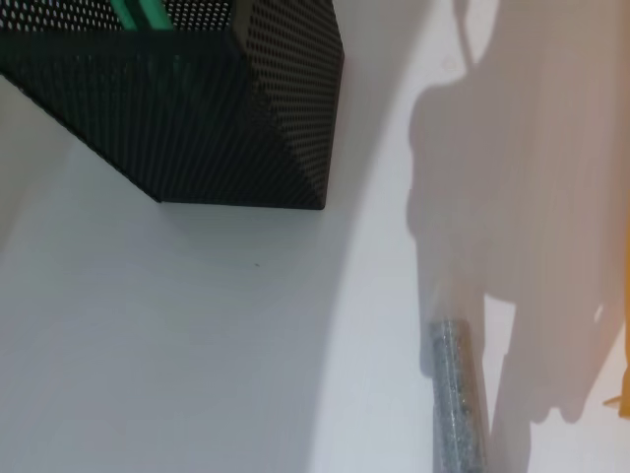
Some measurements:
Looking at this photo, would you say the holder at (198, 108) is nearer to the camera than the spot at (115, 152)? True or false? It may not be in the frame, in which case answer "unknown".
True
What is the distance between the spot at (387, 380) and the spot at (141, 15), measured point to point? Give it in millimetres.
It comes to 144 millimeters.
